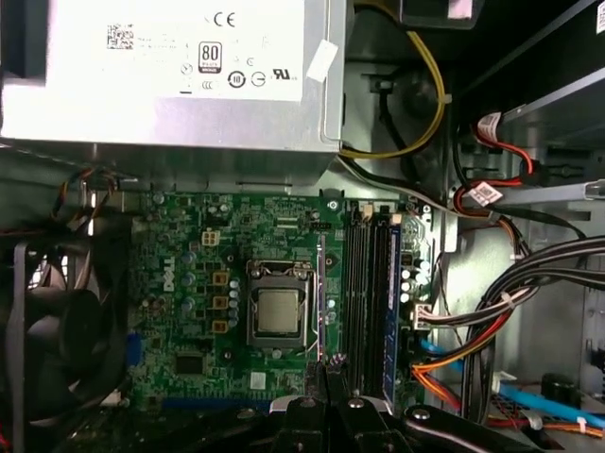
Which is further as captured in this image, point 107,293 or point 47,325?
point 107,293

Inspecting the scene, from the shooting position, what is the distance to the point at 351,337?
286mm

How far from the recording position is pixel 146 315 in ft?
0.936

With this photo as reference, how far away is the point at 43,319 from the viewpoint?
159 mm

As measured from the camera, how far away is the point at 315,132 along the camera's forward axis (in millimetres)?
144

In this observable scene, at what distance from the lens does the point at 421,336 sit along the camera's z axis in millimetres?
273

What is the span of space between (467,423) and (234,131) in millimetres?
122

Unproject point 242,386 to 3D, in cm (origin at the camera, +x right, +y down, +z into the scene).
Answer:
(-4.6, 12.0, 28.9)

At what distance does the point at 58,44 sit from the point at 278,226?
0.584ft

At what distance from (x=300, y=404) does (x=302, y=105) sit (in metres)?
0.105

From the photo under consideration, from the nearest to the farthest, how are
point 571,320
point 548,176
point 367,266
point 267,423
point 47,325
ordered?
point 267,423 → point 47,325 → point 548,176 → point 367,266 → point 571,320

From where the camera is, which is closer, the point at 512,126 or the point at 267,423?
the point at 267,423

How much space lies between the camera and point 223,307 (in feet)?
0.923

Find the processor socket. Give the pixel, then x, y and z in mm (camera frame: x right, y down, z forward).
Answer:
(276, 312), at (-19, 61, 282)

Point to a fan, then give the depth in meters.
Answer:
(47,341), 0.164 meters

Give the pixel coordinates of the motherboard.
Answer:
[190,284]

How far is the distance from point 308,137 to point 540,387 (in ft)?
0.952

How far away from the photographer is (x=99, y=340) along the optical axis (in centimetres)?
20.5

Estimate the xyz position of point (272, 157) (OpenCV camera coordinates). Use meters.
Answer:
(-0.012, -0.033, 0.163)

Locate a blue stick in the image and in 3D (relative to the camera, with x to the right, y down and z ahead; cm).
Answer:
(389, 312), at (6.5, 5.9, 27.3)

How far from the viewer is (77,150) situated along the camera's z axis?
16.0 cm
